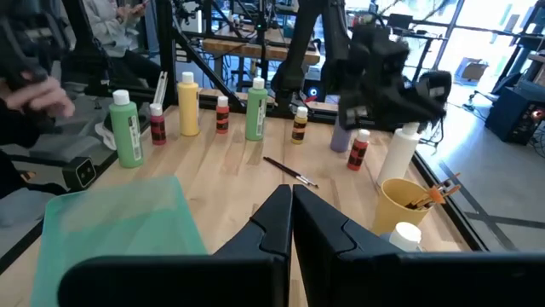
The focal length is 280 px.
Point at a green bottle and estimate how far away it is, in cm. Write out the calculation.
Pixel: (125, 124)
Opposite edges: (120, 89), (132, 167)
Apparent size = √((132 − 120)² + (167 − 89)²) = 79 px
True size ≈ 16.3 cm
Depth = focal length × true size ÷ apparent size = 280 × 16.3 ÷ 79 = 57.8 cm
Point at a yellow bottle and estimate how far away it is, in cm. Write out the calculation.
Pixel: (188, 88)
Opposite edges: (187, 71), (189, 135)
Apparent size = √((189 − 187)² + (135 − 71)²) = 64 px
True size ≈ 16.2 cm
Depth = focal length × true size ÷ apparent size = 280 × 16.2 ÷ 64 = 70.9 cm
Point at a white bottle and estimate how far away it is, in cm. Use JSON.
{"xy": [405, 139], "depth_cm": 55.6}
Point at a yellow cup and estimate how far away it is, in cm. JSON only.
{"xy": [402, 191], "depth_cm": 47.7}
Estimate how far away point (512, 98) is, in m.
2.84
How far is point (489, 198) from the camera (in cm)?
203.7
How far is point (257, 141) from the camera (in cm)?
75.1
